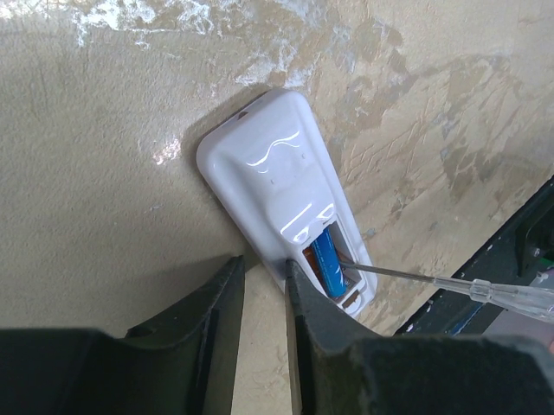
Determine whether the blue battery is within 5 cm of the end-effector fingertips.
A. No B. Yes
B

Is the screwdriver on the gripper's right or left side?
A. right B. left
A

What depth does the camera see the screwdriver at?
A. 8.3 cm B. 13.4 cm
B

